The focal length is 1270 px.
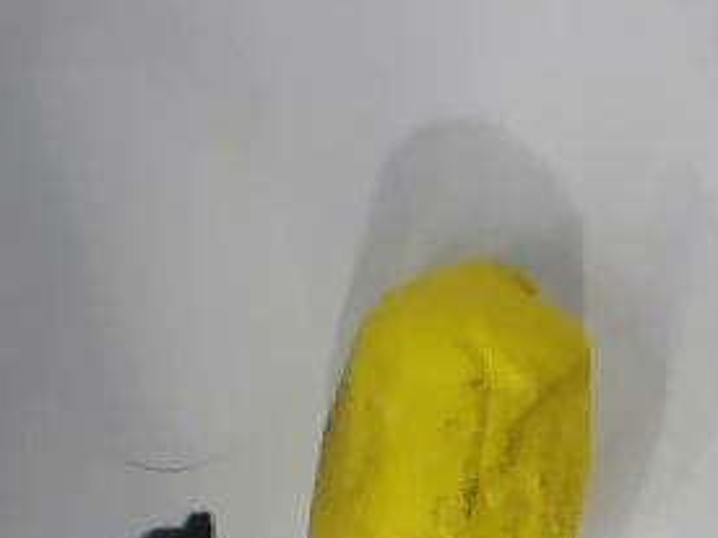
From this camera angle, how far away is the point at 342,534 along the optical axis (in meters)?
0.193

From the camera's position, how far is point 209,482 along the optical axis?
9.38 inches

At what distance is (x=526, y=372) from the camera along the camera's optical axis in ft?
0.625

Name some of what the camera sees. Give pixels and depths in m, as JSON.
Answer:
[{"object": "lemon", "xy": [453, 471], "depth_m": 0.187}]

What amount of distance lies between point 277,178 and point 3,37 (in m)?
0.056

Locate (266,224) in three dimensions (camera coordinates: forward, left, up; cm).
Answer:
(23.8, 1.7, 0.8)

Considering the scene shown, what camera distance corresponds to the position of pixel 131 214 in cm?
24.2

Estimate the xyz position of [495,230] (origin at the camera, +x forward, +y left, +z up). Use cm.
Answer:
(23.1, -2.5, 0.7)

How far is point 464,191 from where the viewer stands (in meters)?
0.233

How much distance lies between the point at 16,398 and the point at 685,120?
133mm

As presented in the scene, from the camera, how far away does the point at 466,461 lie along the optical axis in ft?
0.614

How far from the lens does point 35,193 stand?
245 mm

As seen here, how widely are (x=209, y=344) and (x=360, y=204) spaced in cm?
3.8

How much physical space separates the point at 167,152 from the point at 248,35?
0.026 m

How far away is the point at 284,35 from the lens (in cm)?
24.0
